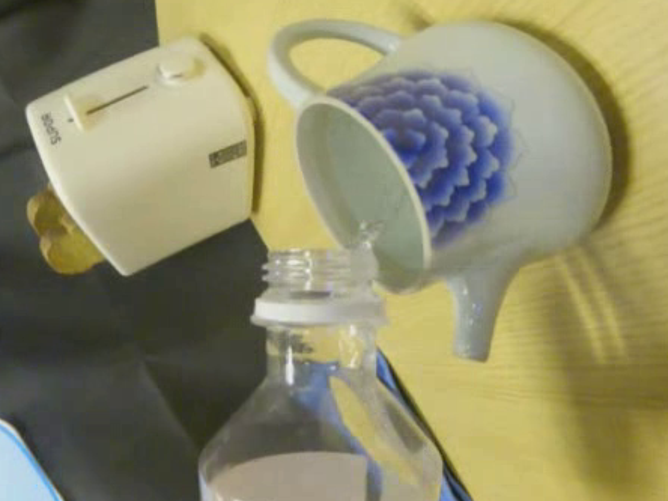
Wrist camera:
- What is the distance between the camera and the surface at (557, 203), in cm? Round it. Leave out the unit.
= 12
- At what distance from the camera does the surface at (69, 253) appear, in cm? Round it. Leave out the unit.
= 41
- The surface at (27, 155) and the surface at (381, 443): which is further from the camera?
= surface at (27, 155)
- Check if the surface at (63, 328) is closer to camera than the surface at (435, 355). Write 1 for yes and 0 for no.
= 0
- i need the depth for the surface at (95, 145)
I need it in cm. Round it. Leave out the unit.
= 30
- Any idea how far the surface at (381, 443) is from the surface at (69, 253), in cm? Round it. Leave out the unit.
= 41
